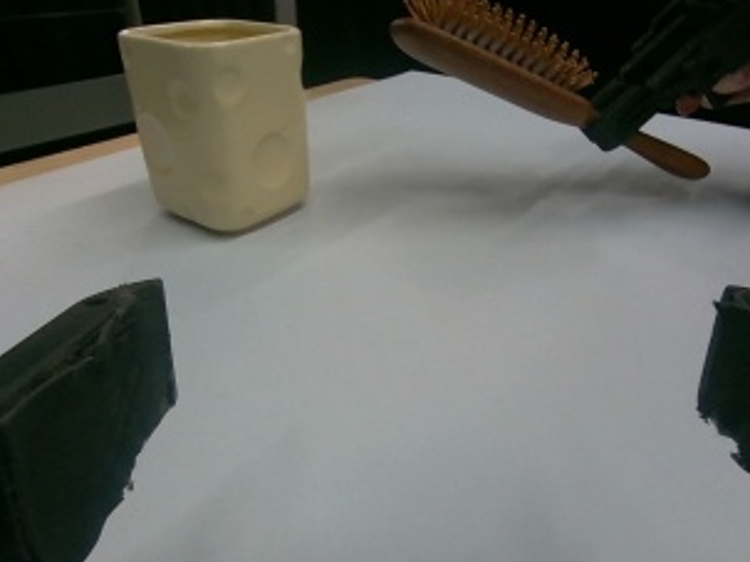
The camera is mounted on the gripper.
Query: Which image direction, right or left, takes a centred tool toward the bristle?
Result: right
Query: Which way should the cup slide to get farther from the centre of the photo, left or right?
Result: left
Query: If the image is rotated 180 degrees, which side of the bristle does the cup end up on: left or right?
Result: right
